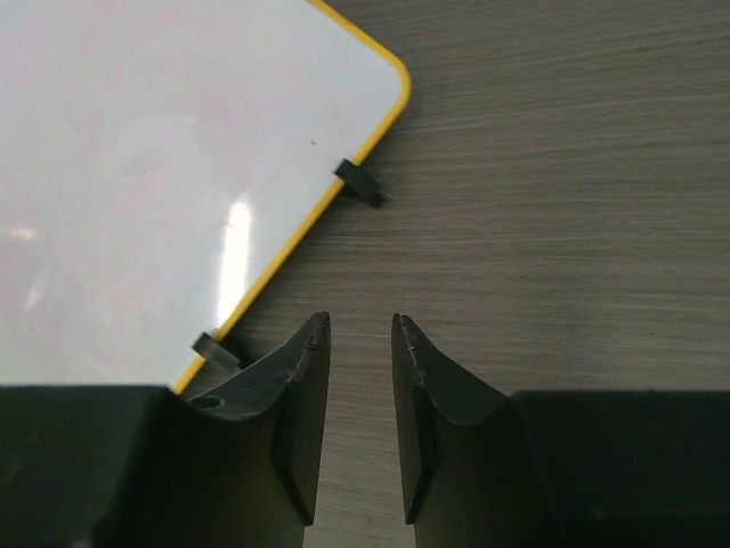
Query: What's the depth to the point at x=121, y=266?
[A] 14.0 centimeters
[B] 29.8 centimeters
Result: [B] 29.8 centimeters
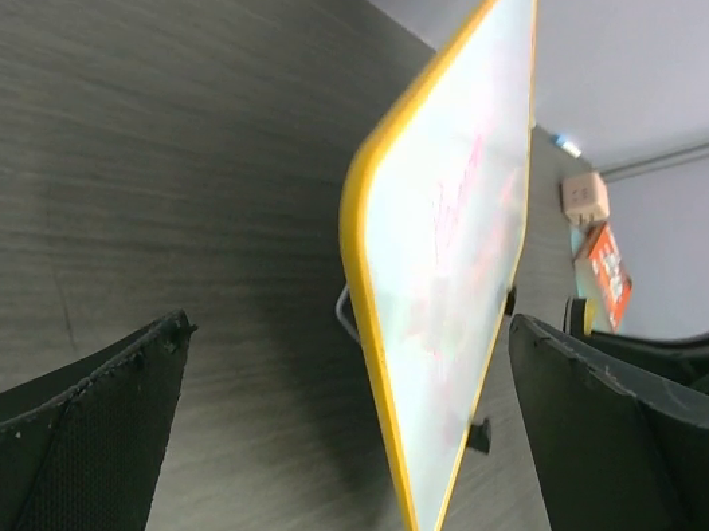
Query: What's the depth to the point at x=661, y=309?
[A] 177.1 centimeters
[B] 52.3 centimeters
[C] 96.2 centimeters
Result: [C] 96.2 centimeters
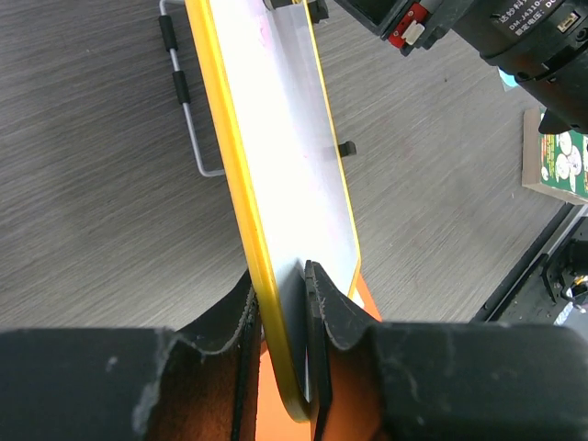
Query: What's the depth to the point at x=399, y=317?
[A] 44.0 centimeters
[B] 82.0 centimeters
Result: [A] 44.0 centimeters
